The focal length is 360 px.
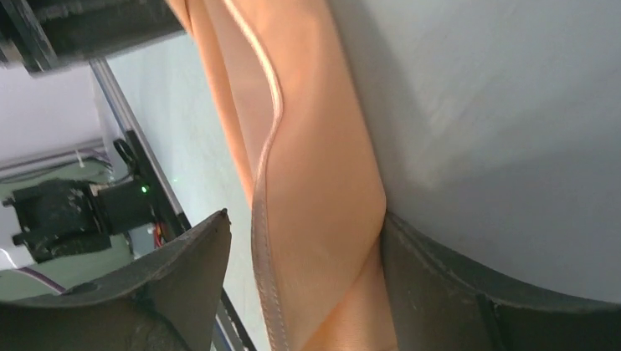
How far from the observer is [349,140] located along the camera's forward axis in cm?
13.4

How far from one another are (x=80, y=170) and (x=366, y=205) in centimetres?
76.4

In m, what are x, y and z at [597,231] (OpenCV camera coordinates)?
(0.073, 0.014, 0.092)

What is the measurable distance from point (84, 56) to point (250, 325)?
26.6cm

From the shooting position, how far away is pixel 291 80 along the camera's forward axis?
13.4cm

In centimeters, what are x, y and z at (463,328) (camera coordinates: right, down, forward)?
(3.0, 3.0, 7.0)

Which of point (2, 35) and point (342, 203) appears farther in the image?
point (2, 35)

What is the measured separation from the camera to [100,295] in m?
0.065

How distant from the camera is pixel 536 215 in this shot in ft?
0.336

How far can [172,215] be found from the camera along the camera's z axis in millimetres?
447

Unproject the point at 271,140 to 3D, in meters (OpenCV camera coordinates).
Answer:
(-0.014, -0.012, 0.130)

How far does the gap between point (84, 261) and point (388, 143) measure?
2.074 feet

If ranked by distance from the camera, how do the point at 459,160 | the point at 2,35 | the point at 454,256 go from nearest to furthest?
the point at 454,256 < the point at 459,160 < the point at 2,35

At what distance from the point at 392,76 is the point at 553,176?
5.9cm

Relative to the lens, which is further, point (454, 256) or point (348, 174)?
point (348, 174)

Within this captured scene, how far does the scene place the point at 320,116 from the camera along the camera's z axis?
0.131 meters

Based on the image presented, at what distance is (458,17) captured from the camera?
103mm

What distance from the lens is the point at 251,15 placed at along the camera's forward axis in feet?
0.462

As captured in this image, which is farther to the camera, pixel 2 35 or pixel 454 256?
pixel 2 35

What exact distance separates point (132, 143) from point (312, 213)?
0.430m

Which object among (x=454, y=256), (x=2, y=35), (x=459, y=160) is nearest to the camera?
(x=454, y=256)

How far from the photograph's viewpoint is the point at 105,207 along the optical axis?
432 mm

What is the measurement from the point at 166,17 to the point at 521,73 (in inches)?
7.34
